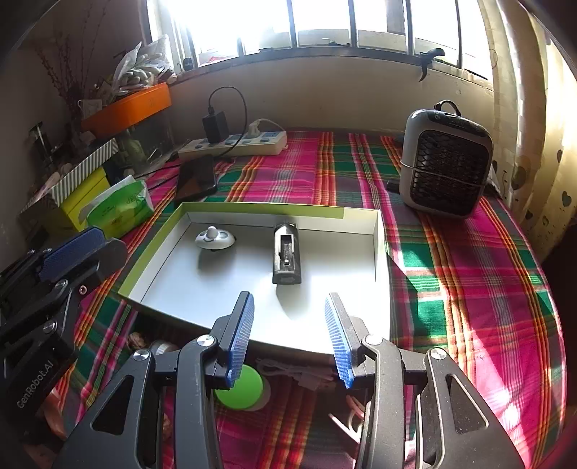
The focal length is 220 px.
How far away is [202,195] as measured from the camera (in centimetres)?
33.4

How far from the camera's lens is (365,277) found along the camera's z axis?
200 millimetres

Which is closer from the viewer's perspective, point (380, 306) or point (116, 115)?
point (380, 306)

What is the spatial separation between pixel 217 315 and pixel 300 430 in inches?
4.90

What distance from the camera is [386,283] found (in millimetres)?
154

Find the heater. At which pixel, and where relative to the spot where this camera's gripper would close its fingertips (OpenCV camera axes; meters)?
(445, 162), offset (0.181, -0.128, 0.065)

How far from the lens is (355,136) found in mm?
459

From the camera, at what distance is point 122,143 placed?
1.365ft

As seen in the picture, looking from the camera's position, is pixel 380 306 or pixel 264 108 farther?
pixel 264 108

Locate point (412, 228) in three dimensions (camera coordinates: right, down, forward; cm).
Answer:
(15.4, -1.7, 24.0)

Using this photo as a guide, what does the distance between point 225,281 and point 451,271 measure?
0.241m

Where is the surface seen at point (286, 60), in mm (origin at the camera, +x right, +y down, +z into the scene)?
(0, -432, 399)

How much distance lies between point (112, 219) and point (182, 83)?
0.454m

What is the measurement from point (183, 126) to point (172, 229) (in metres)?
0.486

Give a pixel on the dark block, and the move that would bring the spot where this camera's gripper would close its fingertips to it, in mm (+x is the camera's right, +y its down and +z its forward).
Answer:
(286,254), offset (-1, -25, 77)

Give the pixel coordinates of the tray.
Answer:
[382,252]

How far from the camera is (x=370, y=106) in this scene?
438 millimetres

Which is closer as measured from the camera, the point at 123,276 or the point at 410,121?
the point at 410,121

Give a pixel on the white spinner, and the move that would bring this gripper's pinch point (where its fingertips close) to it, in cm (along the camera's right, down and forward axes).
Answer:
(214, 238), offset (-8.0, -4.1, 10.5)

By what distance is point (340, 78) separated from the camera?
407 mm

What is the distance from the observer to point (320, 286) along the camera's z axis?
200 mm
